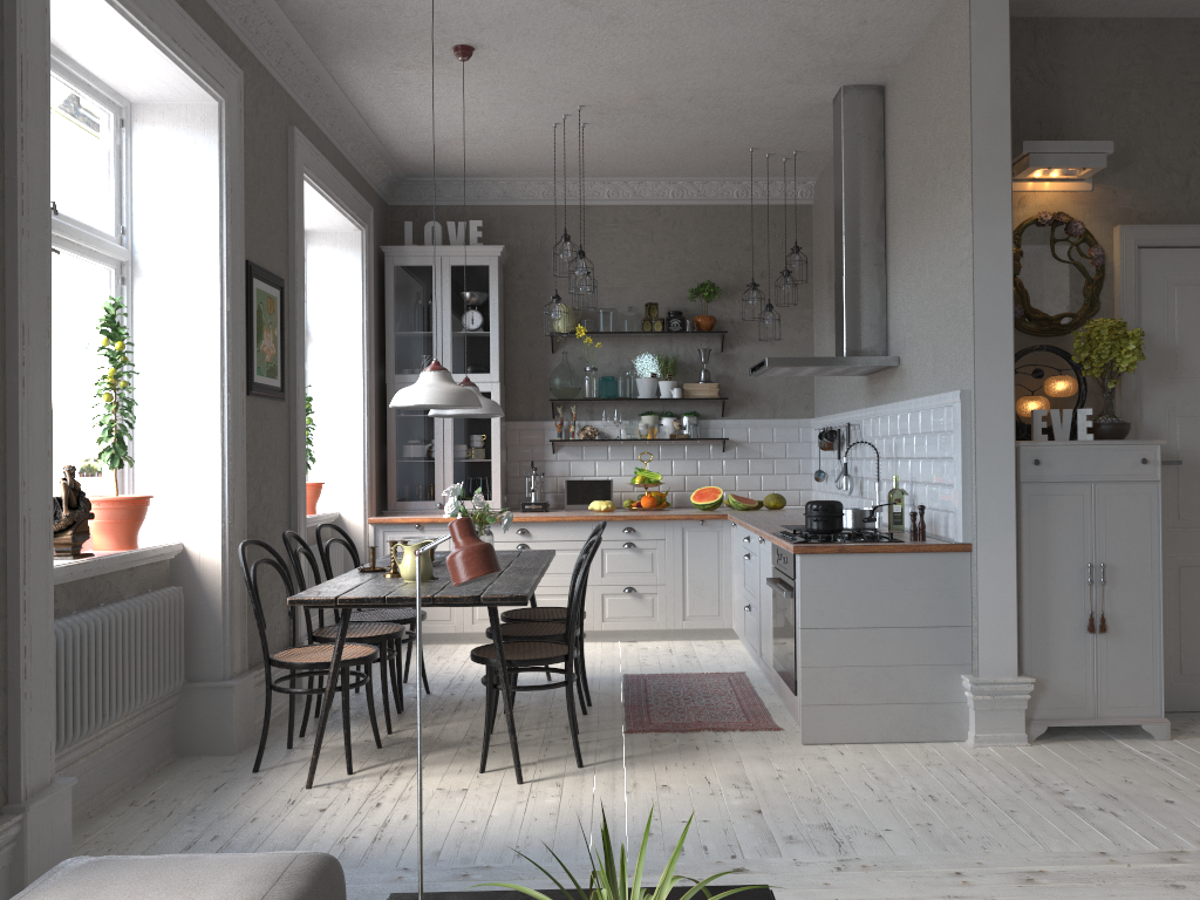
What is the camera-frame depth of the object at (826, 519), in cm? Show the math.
Edges: (804, 517), (842, 517)
Real size parallel to the image plane ≈ 17.2 cm
Apparent size = 842 − 804 = 38 px
Focal length ≈ 1040 px
Depth = focal length × real size ÷ apparent size = 1040 × 17.2 ÷ 38 = 470.7 cm
